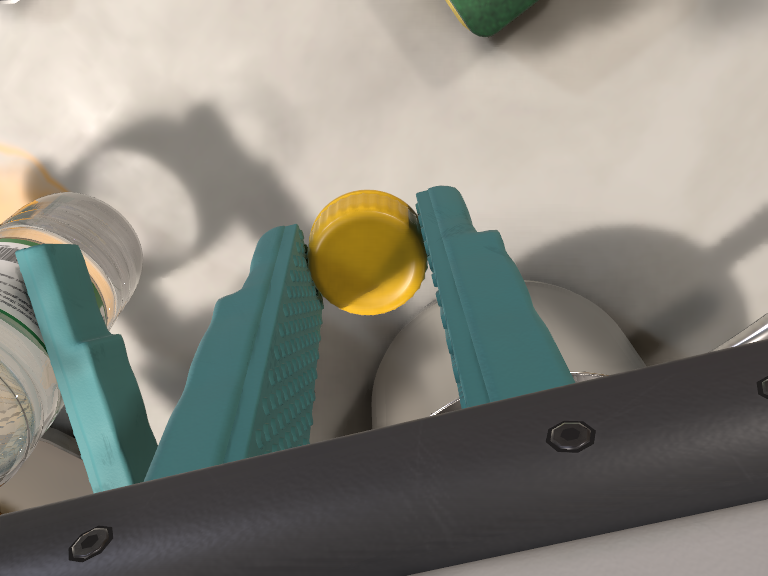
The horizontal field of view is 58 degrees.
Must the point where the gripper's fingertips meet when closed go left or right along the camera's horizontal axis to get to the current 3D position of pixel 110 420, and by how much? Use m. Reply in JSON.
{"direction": "left", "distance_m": 0.088}

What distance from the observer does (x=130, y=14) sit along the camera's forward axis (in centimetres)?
29.2

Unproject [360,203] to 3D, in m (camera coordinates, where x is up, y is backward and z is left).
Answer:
(0.021, -0.171, 0.006)

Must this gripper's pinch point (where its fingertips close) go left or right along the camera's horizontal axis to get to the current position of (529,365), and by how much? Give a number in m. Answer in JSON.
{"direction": "right", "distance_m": 0.025}

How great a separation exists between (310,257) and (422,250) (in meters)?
0.028

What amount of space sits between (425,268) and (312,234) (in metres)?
0.030

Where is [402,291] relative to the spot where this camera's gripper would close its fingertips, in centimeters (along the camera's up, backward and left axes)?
(-1.2, 0.7, -0.9)

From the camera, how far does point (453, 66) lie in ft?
1.006

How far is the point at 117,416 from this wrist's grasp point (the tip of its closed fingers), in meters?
0.115

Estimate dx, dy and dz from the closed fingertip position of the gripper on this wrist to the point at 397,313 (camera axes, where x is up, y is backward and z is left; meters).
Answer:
(-0.024, -0.176, -0.011)

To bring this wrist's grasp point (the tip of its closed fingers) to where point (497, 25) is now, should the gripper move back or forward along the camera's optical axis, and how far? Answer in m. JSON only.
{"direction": "forward", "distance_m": 0.084}

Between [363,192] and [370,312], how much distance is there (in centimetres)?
3.1

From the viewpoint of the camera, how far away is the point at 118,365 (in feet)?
0.816

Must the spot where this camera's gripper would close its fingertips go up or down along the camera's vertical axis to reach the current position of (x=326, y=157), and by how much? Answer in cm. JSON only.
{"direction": "up", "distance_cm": 5.0}

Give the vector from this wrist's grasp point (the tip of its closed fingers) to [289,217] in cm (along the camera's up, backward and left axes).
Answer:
(2.4, -15.0, 4.2)

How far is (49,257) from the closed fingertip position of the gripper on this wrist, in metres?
0.120

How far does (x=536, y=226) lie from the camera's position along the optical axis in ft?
1.123

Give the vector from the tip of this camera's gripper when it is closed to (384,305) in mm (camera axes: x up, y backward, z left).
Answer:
(-15, 6, -4)

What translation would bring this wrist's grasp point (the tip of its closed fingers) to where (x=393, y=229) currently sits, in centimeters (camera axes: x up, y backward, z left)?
(0.4, 1.5, -0.7)

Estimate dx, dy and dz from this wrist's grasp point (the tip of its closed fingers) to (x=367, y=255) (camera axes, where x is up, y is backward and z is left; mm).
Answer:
(-3, 12, 0)
